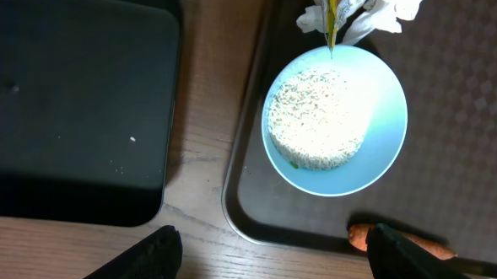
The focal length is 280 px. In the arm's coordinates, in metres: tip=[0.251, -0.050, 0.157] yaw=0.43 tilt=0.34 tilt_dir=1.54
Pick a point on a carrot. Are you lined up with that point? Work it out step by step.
Carrot: pixel (355, 232)
Spot straight below the gripper: (243, 152)
Error right in the image ≈ 0.109 m
Error up in the image ≈ -0.080 m
Image right, in the arm's axes = (cos(yaw), sin(yaw)) = (cos(0.43), sin(0.43)) = (0.909, 0.417)
Image up, in the arm's axes = (-sin(yaw), cos(yaw)) = (-0.417, 0.909)
Move = error right × image right + error up × image up = 0.109 × (0.909, 0.417) + (-0.080) × (-0.417, 0.909) = (0.132, -0.027) m
New position = tip + move = (0.251, -0.050) + (0.132, -0.027) = (0.383, -0.077) m
Distance to move = √(0.132² + (-0.027)²) = 0.135 m
Lined up (within 0.02 m)? 0.135 ≥ 0.02, so no
